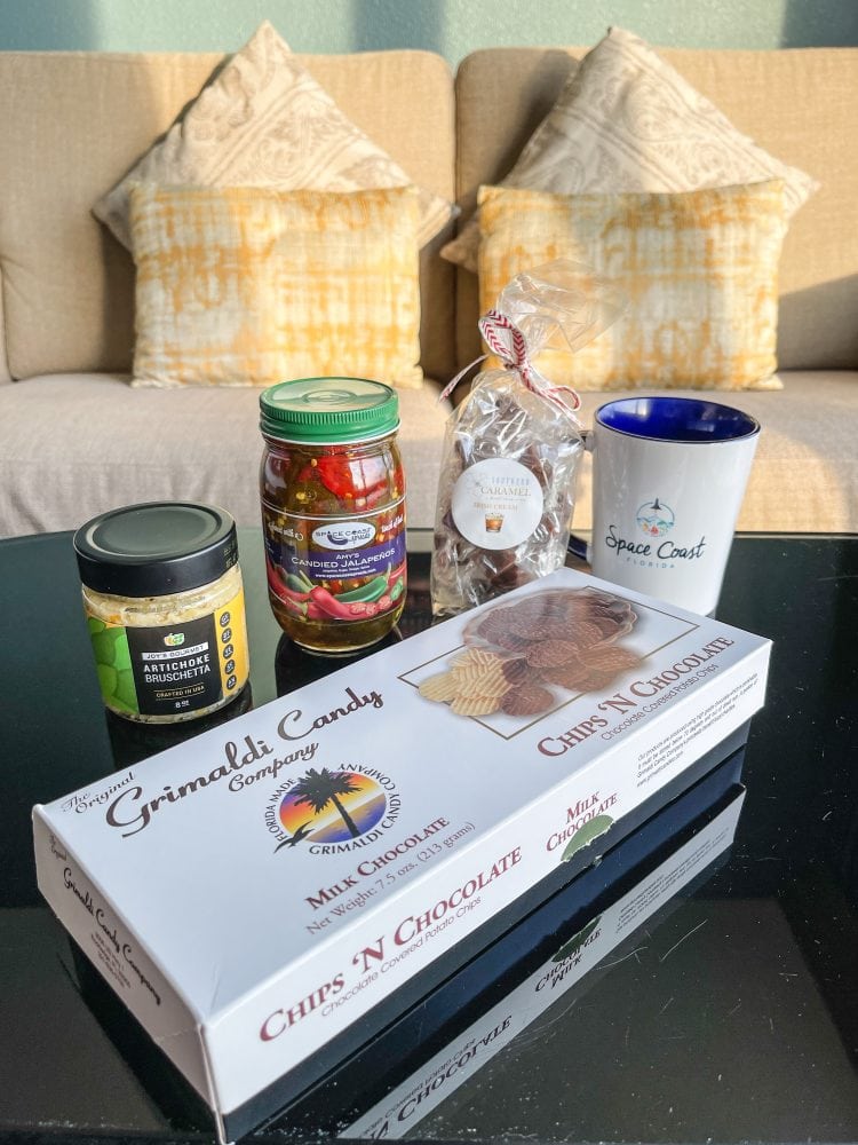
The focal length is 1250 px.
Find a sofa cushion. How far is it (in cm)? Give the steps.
Pixel: (264, 141)
Edges: (158, 141), (450, 206)
Apparent size = √((450 − 158)² + (206 − 141)²) = 299 px
Actual size ≈ 41.1 cm
Distance from the camera = focal length × actual size / apparent size = 1250 × 41.1 / 299 = 171.8 cm
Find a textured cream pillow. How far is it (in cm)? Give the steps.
Pixel: (634, 137)
Edges: (524, 148), (809, 175)
Apparent size = √((809 − 524)² + (175 − 148)²) = 286 px
Actual size ≈ 39.1 cm
Distance from the camera = focal length × actual size / apparent size = 1250 × 39.1 / 286 = 170.9 cm
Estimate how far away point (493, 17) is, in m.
2.028
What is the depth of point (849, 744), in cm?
75.3
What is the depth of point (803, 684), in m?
0.809
